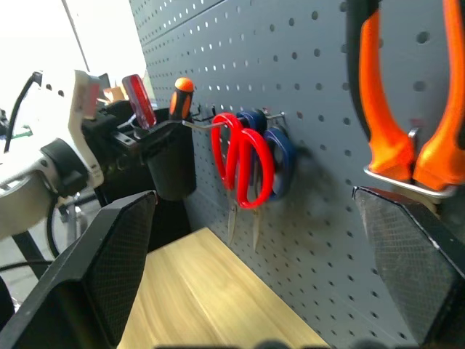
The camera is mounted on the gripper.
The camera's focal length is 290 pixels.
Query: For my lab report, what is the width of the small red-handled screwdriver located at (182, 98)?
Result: 0.024 m.
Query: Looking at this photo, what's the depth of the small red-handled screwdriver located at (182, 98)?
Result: 0.336 m.
